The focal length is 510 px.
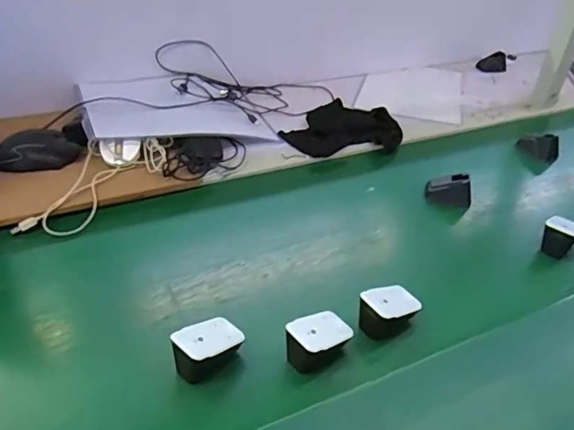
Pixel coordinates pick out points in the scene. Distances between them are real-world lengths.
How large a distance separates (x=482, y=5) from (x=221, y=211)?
3.072 ft

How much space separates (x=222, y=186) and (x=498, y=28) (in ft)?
3.08

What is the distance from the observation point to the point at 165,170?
2.460 feet

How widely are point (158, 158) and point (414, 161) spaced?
1.402ft

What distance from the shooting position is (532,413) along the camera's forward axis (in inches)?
20.10

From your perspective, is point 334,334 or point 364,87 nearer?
point 334,334

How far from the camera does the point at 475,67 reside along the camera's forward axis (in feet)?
3.98

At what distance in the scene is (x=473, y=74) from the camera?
1.19 metres

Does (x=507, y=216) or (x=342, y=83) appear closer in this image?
(x=507, y=216)

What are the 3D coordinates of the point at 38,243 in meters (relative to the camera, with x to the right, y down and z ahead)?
(-0.307, 0.036, 0.648)

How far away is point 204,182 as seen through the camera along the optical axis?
0.77 meters

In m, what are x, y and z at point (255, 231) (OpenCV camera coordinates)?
(-0.043, 0.022, 0.707)

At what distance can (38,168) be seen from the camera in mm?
752

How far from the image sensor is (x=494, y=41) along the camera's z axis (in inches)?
52.39

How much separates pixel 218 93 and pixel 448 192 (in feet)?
1.49

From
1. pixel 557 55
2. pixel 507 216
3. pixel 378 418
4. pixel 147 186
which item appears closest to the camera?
pixel 378 418

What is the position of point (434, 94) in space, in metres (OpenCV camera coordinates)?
(0.312, -0.254, 1.070)

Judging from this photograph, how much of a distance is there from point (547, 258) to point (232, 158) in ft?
1.58

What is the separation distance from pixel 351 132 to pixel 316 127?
6.3cm

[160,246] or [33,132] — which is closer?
[160,246]

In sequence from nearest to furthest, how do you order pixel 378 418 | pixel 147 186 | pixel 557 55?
pixel 378 418 → pixel 147 186 → pixel 557 55

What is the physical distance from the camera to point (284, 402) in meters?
0.49

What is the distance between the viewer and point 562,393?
1.726 feet
